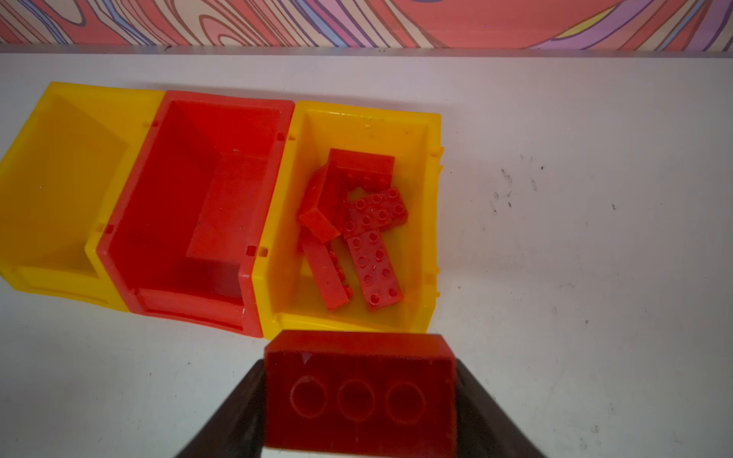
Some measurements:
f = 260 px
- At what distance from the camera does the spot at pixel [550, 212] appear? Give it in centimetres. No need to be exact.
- Depth: 25 centimetres.
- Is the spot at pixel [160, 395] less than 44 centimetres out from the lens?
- yes
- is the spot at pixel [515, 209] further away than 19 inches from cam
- no
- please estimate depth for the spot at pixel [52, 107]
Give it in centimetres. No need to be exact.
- That's 24 centimetres.
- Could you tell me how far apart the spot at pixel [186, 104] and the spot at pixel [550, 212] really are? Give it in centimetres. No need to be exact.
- Somewhere around 36 centimetres.
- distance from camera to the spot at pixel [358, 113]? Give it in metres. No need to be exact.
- 0.21 metres or so.
